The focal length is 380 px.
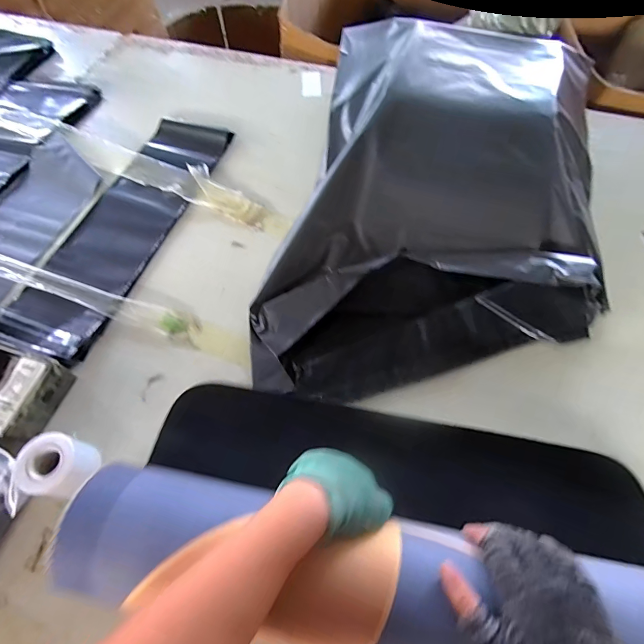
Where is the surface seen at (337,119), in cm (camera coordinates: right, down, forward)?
(2.9, -38.3, 72.5)

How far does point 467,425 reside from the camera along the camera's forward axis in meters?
0.498

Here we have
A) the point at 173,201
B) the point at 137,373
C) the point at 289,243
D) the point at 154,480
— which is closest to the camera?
the point at 154,480

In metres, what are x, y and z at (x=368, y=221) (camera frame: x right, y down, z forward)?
(0.074, -0.162, 0.618)

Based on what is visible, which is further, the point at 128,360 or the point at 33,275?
the point at 33,275

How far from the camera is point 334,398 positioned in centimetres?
52.4

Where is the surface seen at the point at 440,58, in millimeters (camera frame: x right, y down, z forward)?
(207, -460, 670)

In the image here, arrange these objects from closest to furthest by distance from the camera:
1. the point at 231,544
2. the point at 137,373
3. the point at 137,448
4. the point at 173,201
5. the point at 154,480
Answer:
1. the point at 231,544
2. the point at 154,480
3. the point at 137,448
4. the point at 137,373
5. the point at 173,201

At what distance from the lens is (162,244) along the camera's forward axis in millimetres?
670

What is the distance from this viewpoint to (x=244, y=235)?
2.207 feet

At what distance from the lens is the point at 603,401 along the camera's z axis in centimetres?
51.7

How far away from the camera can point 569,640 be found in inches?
10.86

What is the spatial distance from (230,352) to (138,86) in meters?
0.731

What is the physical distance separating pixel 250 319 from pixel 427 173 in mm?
359

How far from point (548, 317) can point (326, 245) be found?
33.8cm

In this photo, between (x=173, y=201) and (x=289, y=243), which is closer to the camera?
(x=289, y=243)

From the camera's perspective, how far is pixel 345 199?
2.038ft

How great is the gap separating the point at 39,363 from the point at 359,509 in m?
0.443

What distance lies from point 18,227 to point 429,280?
735mm

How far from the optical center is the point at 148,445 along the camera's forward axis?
0.499 m

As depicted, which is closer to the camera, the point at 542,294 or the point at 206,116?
the point at 542,294

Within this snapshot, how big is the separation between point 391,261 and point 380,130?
22.2 centimetres

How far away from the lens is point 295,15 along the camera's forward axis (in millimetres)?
1179
